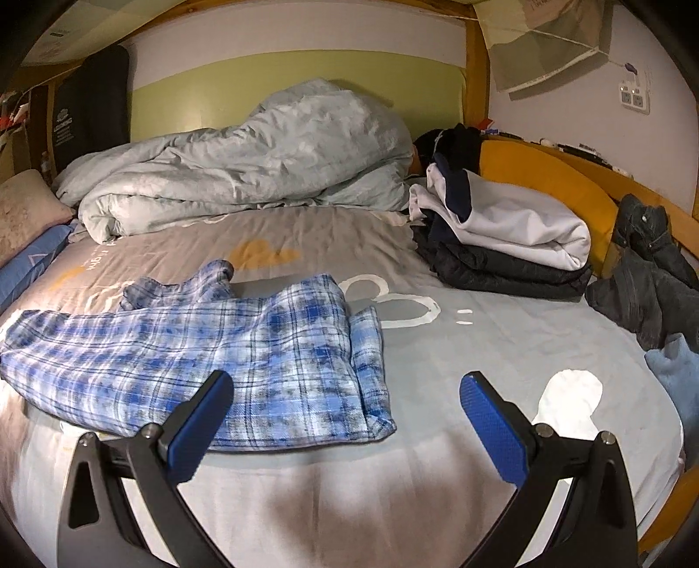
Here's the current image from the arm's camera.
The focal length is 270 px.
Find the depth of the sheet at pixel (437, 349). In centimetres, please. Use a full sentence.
The picture puts the sheet at pixel (437, 349) at a depth of 26.2 cm.

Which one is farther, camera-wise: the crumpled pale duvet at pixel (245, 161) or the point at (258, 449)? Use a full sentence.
Between the crumpled pale duvet at pixel (245, 161) and the point at (258, 449), the object deeper in the scene is the crumpled pale duvet at pixel (245, 161).

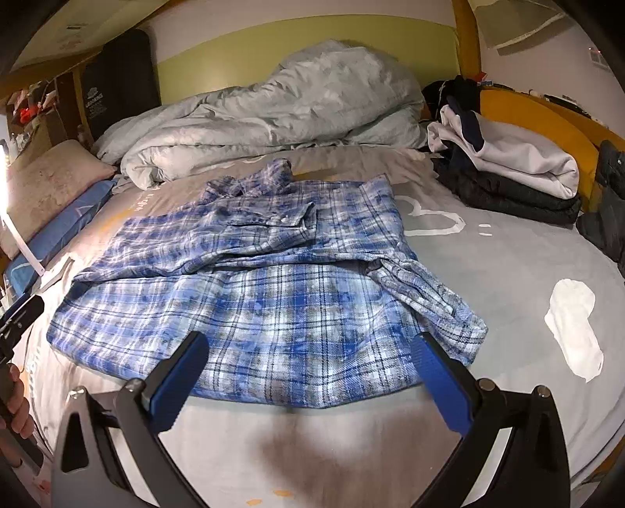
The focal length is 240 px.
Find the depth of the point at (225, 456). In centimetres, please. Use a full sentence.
The picture puts the point at (225, 456) at a depth of 12.8 cm.

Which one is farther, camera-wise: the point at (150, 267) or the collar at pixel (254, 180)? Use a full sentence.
Between the point at (150, 267) and the collar at pixel (254, 180), the object deeper in the scene is the collar at pixel (254, 180).

